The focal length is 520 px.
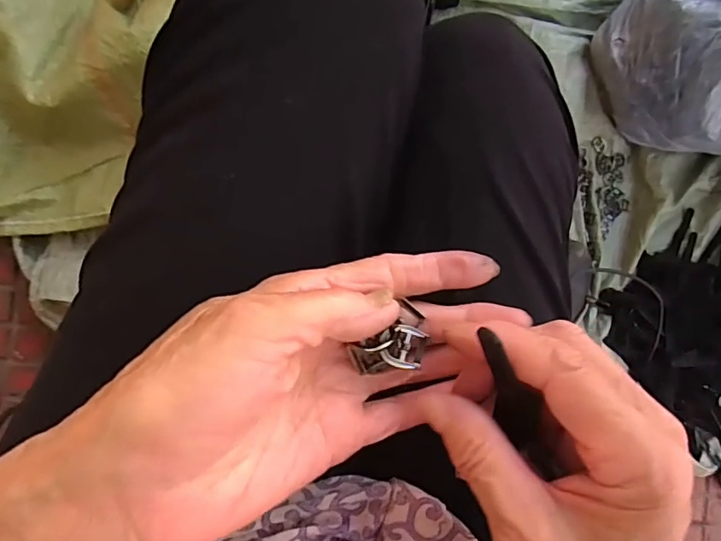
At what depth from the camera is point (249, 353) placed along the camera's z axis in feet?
0.567

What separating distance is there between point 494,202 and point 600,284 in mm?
468

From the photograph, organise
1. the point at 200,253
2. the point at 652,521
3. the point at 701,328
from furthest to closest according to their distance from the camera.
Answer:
the point at 701,328
the point at 200,253
the point at 652,521

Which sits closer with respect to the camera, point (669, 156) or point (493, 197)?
point (493, 197)

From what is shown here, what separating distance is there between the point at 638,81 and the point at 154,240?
0.571 meters

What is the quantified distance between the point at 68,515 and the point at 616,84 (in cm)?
65.3

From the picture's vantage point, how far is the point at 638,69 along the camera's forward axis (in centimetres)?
56.7

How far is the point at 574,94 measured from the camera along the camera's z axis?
62.9 cm

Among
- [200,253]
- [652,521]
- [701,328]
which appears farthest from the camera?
[701,328]

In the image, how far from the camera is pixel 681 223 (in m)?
0.648

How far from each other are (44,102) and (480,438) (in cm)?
57.9

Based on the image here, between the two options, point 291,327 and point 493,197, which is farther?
point 493,197

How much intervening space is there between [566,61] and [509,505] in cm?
60.4

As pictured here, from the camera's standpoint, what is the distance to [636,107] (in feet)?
1.913

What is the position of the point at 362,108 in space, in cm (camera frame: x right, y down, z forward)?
(0.3, -7.6, 24.9)

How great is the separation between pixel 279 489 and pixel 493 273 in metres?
0.119

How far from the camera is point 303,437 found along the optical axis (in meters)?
0.202

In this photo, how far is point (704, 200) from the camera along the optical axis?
25.23 inches

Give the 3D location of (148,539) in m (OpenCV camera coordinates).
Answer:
(-0.061, 0.081, 0.172)

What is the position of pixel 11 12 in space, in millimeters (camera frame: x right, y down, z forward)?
(-333, -254, 582)

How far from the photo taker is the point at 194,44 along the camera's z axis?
0.800 feet

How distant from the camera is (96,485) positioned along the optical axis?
0.166 metres

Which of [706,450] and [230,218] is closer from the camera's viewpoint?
[230,218]
